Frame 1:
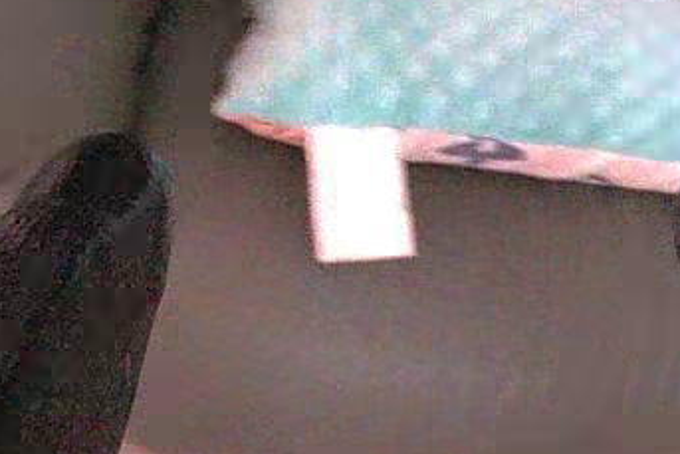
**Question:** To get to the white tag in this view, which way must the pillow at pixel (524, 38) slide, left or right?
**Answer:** Left

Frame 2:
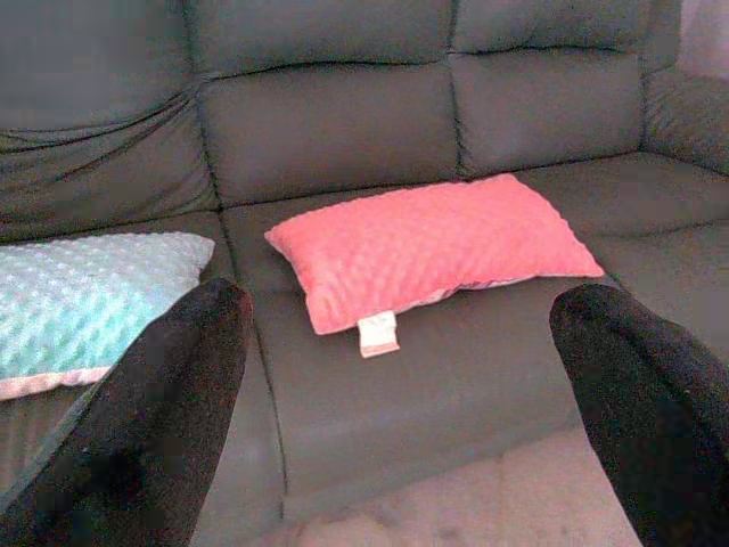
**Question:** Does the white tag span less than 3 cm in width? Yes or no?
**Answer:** No

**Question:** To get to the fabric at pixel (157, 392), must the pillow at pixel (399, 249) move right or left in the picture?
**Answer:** Left

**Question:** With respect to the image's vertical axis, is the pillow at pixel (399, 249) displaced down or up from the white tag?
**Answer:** Up

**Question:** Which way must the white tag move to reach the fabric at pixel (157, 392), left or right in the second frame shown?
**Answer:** Left

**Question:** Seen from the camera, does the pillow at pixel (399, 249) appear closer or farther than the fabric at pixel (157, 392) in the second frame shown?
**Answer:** Farther

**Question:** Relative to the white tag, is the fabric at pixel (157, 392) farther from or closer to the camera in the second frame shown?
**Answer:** Closer

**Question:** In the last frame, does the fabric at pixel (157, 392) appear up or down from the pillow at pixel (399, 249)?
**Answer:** Down

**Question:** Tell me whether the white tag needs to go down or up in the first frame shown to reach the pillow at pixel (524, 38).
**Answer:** Up

